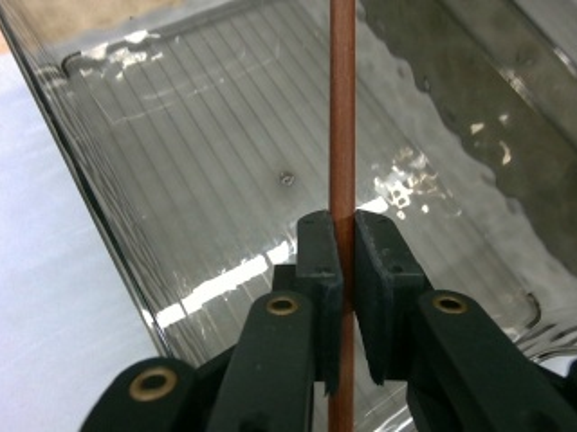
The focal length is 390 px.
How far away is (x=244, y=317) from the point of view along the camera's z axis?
0.18 metres

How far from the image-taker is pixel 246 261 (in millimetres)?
189

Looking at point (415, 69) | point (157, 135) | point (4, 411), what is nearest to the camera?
point (4, 411)

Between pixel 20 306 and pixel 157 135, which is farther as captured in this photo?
pixel 157 135

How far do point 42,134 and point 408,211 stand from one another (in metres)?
0.20

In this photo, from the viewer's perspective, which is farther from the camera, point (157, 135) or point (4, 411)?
point (157, 135)

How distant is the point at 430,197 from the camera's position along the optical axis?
0.680 feet

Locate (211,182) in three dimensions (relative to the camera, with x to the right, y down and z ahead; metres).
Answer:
(-0.039, -0.017, 0.204)

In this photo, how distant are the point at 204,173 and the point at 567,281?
182mm

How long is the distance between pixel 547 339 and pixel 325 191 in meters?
0.13

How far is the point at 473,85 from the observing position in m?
0.16

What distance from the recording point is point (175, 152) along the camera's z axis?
0.689ft

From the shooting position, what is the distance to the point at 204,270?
186mm

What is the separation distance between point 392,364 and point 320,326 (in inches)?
0.65

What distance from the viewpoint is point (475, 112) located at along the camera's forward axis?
0.554 ft

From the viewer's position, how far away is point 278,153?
212mm

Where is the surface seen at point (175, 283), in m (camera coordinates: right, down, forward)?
(-0.052, 0.031, 0.183)
